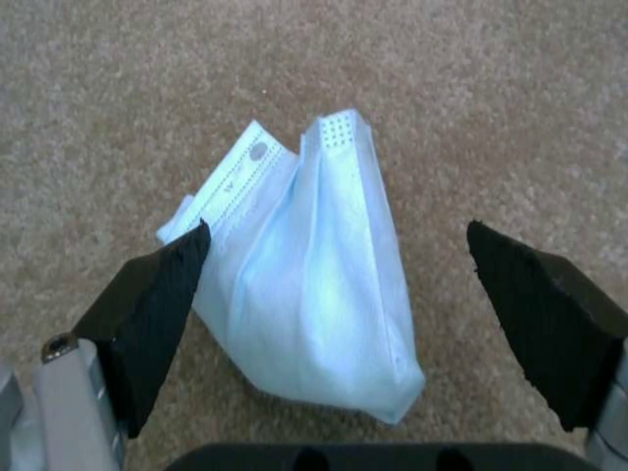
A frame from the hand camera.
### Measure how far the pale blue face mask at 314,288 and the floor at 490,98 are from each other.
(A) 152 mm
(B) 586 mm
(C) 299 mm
A

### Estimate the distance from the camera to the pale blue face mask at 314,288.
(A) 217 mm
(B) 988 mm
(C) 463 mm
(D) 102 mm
D

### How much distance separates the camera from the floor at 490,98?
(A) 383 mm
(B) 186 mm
B

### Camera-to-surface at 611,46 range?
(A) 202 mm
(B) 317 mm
A

